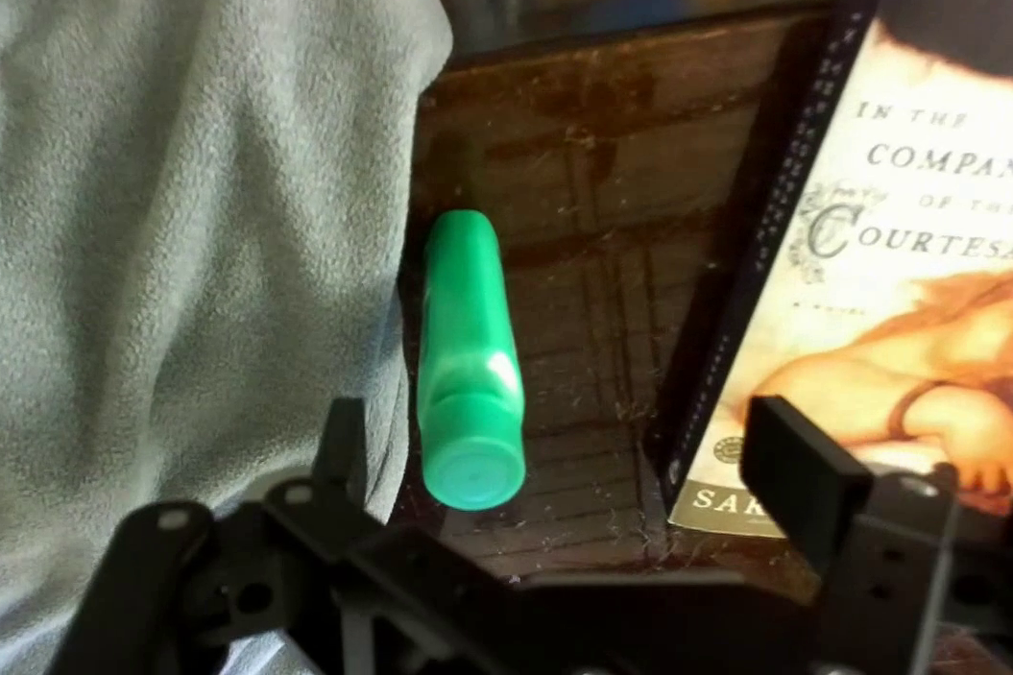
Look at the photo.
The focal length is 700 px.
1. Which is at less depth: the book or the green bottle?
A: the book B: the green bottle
B: the green bottle
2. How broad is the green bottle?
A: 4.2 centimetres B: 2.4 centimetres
B: 2.4 centimetres
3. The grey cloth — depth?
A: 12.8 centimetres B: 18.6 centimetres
B: 18.6 centimetres
